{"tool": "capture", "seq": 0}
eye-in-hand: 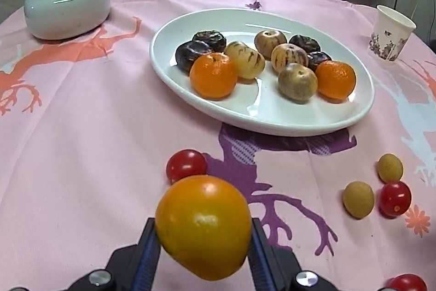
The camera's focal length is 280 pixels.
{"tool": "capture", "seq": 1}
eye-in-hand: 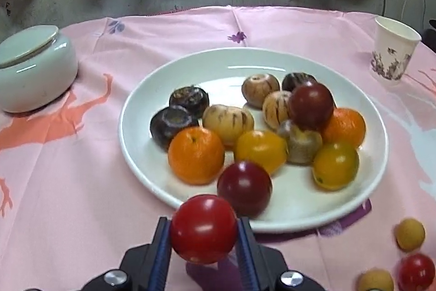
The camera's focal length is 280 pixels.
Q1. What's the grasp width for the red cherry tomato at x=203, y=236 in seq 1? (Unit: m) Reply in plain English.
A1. 0.027m

